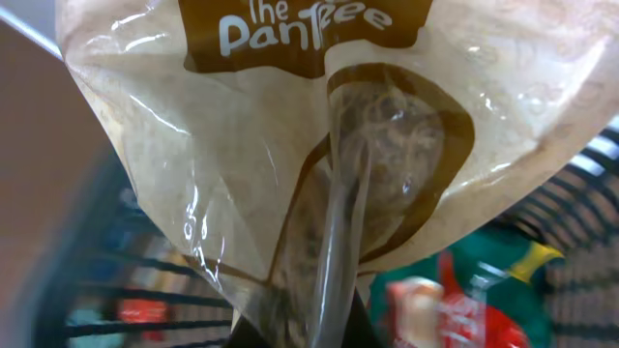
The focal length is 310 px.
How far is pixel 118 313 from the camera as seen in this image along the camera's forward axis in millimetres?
308

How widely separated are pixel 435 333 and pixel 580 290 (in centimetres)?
11.6

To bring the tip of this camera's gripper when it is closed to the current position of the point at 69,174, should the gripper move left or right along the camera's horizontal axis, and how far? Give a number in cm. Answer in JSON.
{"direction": "left", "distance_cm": 58.2}

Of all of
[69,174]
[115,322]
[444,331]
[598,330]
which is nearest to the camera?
[598,330]

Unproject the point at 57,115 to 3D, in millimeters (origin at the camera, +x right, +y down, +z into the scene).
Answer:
(-574, -132, 715)

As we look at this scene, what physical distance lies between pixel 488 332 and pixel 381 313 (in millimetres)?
93

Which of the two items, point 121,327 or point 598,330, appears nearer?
point 598,330

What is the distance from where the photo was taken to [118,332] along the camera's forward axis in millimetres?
305

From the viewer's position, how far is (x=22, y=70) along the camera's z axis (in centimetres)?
64.8

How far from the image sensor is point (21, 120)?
0.663 metres

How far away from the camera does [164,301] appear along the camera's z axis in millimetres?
346

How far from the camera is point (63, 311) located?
0.273 meters

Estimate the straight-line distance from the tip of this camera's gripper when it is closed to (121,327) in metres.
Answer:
0.305

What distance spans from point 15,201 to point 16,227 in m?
0.061

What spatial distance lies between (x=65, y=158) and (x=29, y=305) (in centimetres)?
61.8

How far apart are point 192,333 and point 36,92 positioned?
66.4 cm

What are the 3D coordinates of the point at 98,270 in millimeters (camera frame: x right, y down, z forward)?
(-199, 93, 296)

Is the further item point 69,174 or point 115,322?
point 69,174

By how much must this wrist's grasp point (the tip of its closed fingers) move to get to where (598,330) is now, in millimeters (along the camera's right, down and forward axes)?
(201, 74, 121)

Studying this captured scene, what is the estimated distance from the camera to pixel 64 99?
2.361 feet

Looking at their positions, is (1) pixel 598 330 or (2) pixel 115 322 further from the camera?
(2) pixel 115 322

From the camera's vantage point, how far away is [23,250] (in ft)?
2.345

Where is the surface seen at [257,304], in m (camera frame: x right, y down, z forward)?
(-0.011, 0.030, 0.071)

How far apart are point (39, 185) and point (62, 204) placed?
0.071 meters

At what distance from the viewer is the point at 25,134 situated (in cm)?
67.4

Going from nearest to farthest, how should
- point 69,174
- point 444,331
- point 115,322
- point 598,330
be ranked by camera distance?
point 598,330, point 444,331, point 115,322, point 69,174
